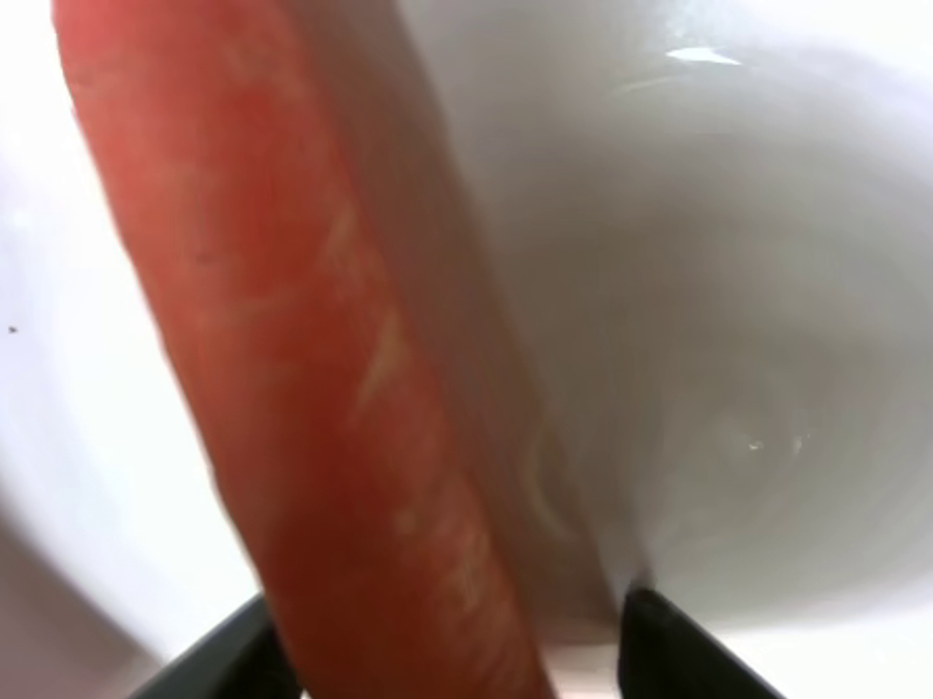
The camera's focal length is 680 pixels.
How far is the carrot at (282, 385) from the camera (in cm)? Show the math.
Physical span ≈ 2.5 cm
Edges: (196, 419), (410, 337)
Span in pixels = √((410 - 196)² + (419 - 337)²) = 229 px
Distance = focal length × physical span / span in pixels = 680 × 2.5 / 229 = 7.4 cm
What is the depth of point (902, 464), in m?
0.084
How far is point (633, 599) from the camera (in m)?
0.091
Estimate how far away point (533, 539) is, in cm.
8.7
